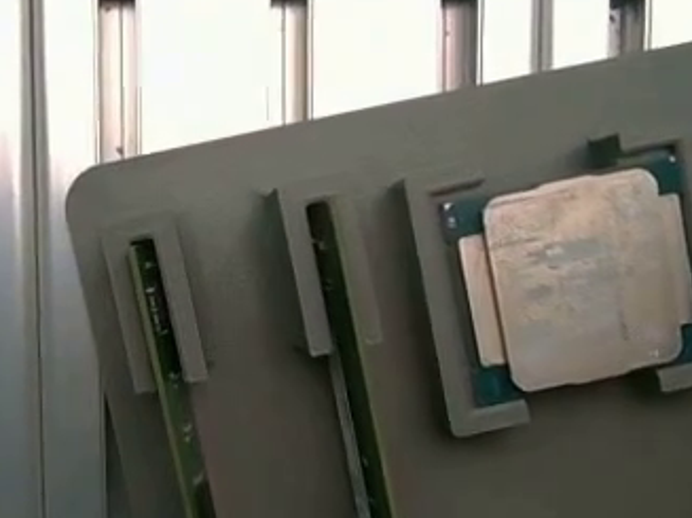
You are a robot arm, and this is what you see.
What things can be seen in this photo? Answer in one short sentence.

A computer processor and two green memory sticks are held in a grey tray, with ridged metal behind it.

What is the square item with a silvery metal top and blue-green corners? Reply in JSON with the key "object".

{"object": "computer processor"}

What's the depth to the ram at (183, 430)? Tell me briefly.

171 mm from the camera.

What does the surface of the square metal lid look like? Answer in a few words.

Smudged and blotchy

